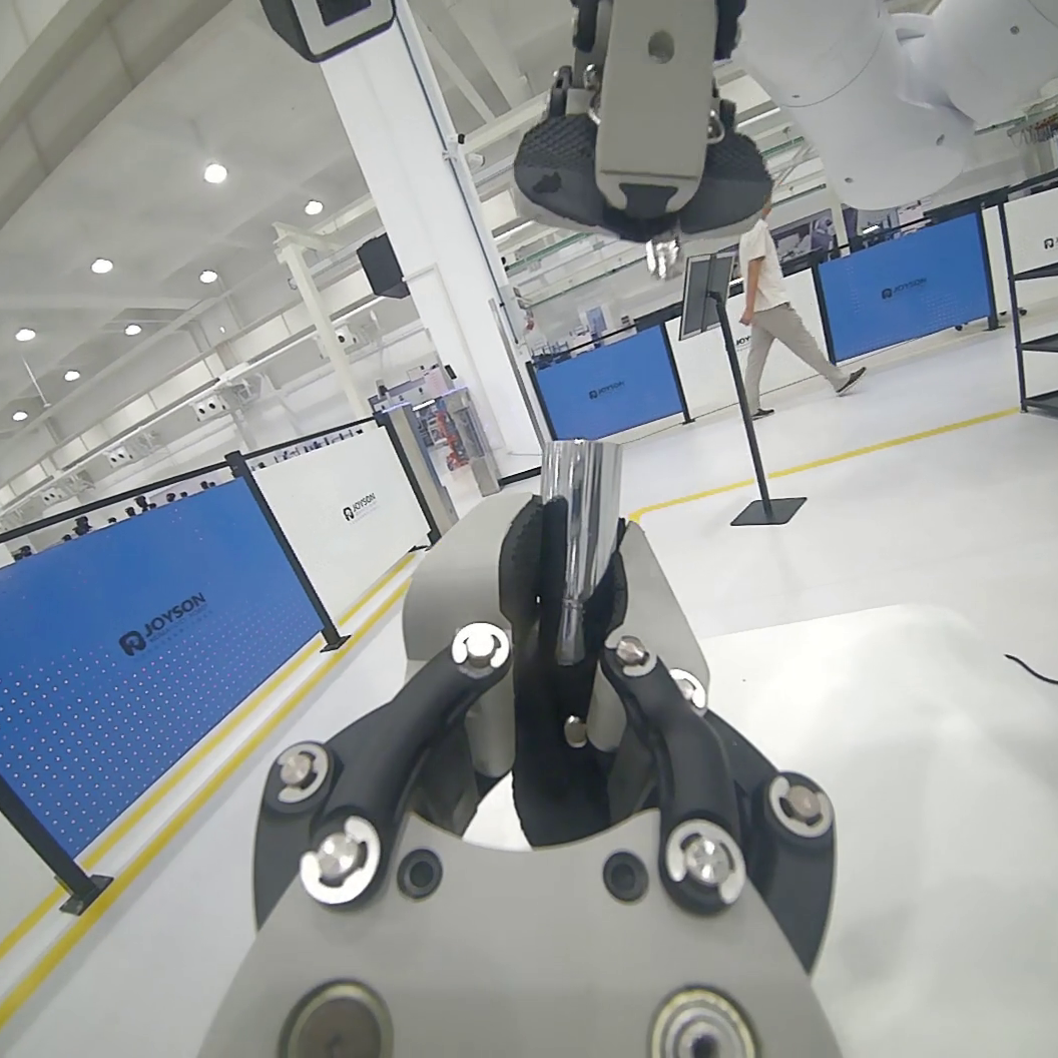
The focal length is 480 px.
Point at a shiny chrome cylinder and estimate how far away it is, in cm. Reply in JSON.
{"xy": [578, 472], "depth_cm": 10.5}
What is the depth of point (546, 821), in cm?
11.1
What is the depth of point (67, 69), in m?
3.626
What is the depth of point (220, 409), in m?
5.604
